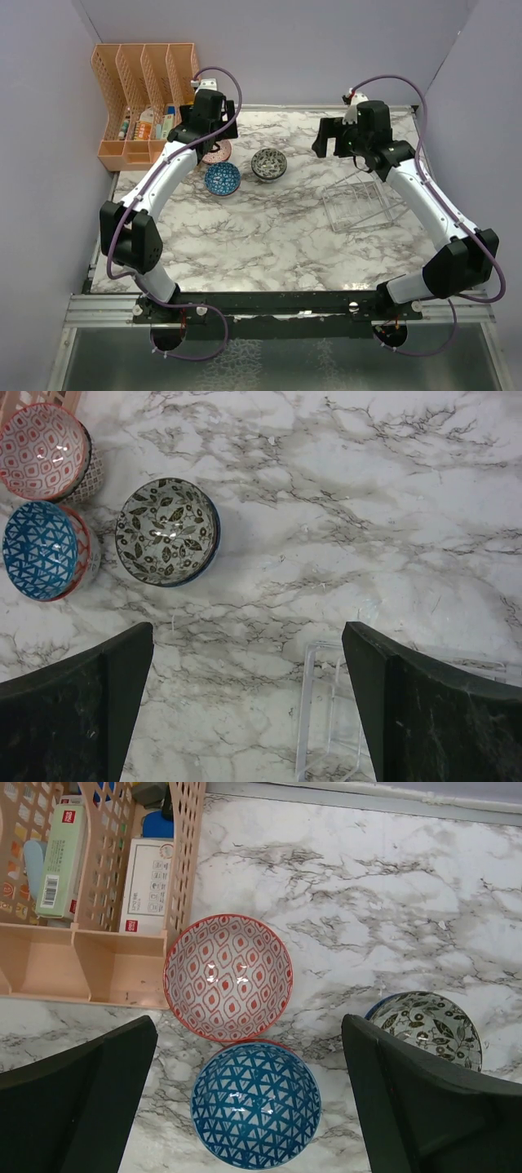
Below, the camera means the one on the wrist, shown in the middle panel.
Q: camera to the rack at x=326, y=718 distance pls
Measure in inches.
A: 14.0 inches or so.
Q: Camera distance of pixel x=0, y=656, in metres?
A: Somewhere near 0.457 metres.
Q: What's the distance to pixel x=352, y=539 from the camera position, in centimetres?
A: Pixel x=352, y=539 sits about 36.9 centimetres away.
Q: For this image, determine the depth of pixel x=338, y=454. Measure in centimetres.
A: Roughly 38.2 centimetres.
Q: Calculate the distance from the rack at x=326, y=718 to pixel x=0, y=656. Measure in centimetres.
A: Somewhere around 46.3 centimetres.
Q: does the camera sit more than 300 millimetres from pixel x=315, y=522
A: yes
